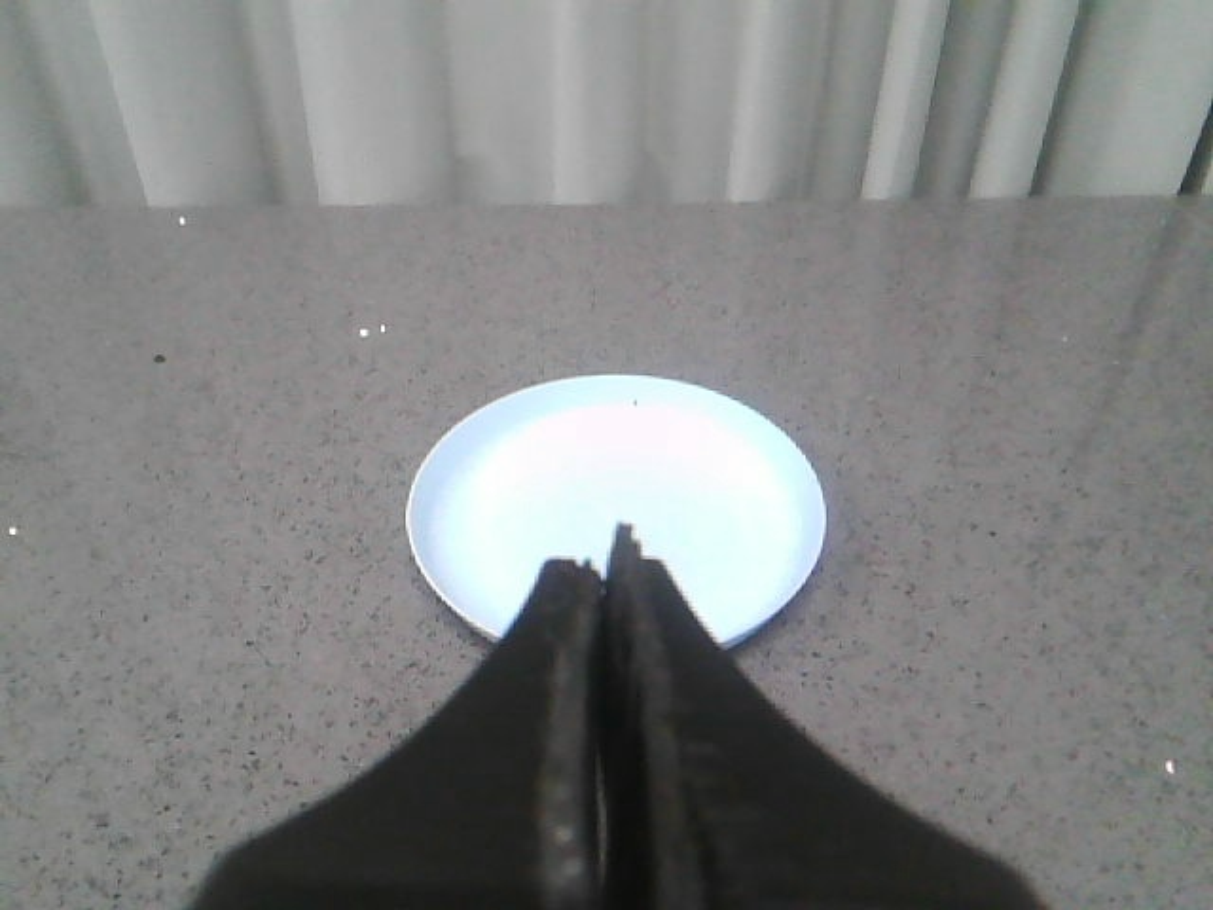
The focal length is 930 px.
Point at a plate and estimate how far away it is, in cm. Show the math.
Position in the image: (533, 482)
Endpoints: (408, 501), (825, 515)
Size in pixels = sqrt((825 - 408)^2 + (515 - 501)^2) = 417 px
True size ≈ 18.4 cm
Distance = focal length * true size / size in pixels = 930 * 18.4 / 417 = 41.0 cm
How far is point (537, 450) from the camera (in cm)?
46.6
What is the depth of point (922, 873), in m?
0.059
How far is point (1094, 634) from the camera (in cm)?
37.5
